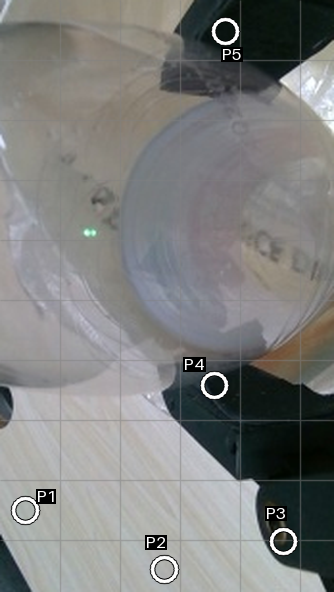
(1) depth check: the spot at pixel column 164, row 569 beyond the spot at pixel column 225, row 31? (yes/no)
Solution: yes
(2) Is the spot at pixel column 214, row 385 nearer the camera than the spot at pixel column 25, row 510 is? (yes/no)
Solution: yes
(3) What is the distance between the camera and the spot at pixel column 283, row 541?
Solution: 2.6 inches from the camera.
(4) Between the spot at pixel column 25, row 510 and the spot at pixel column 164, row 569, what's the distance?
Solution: Roughly 5.4 inches in a straight line.
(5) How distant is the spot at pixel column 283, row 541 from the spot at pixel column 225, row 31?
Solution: I'd say 3.5 inches.
